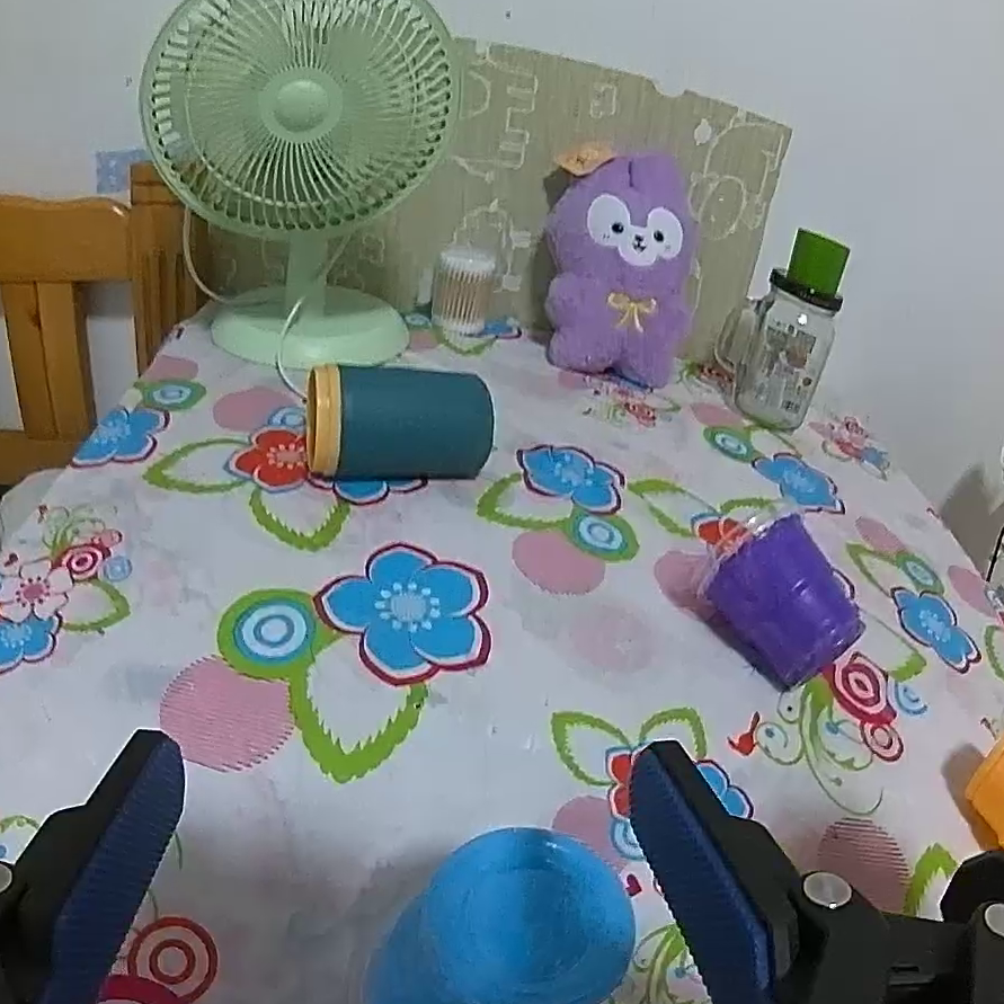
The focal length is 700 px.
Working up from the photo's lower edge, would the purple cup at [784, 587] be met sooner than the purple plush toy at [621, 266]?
yes
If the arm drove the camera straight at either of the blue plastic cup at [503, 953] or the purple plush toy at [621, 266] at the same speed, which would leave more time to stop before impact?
the purple plush toy
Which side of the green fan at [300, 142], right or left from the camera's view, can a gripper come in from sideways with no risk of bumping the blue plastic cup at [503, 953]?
left
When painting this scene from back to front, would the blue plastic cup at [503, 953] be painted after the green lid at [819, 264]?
yes
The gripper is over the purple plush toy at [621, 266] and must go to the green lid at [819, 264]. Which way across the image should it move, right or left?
right
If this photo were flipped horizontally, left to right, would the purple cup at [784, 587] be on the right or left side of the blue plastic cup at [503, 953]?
left
